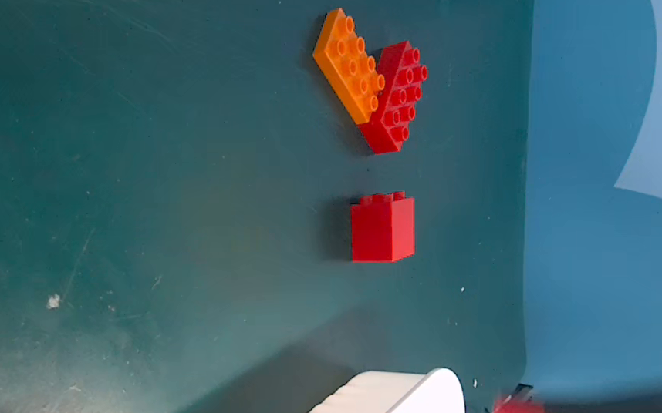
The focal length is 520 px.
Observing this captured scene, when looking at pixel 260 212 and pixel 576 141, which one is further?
pixel 576 141

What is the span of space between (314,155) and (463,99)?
238 mm

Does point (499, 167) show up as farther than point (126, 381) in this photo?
Yes

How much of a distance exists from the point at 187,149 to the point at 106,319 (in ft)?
0.303

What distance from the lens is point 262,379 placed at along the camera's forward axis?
0.311m

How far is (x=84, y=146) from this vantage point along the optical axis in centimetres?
21.7

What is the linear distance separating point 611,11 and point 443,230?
0.306 metres

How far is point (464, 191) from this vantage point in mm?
567

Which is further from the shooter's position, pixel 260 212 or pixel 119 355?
pixel 260 212

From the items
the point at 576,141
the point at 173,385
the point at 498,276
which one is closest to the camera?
the point at 173,385

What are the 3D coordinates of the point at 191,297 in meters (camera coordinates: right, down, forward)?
(-0.073, 0.044, 0.265)

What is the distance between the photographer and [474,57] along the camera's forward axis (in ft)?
1.872

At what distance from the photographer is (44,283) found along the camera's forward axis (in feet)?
0.642

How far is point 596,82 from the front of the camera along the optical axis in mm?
693

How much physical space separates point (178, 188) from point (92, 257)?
0.060 m

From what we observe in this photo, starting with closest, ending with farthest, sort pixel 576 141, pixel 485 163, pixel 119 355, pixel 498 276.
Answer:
pixel 119 355, pixel 485 163, pixel 498 276, pixel 576 141

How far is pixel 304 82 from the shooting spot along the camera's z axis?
1.146 feet

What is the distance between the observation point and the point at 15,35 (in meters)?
0.195

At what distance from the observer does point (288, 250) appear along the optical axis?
13.17 inches

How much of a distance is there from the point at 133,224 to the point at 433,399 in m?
0.258

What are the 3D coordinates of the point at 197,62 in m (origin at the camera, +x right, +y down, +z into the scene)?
(-0.069, -0.066, 0.275)

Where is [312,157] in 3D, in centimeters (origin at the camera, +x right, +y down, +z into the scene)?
(-1.5, -2.7, 35.5)

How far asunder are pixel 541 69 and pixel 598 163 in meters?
0.118
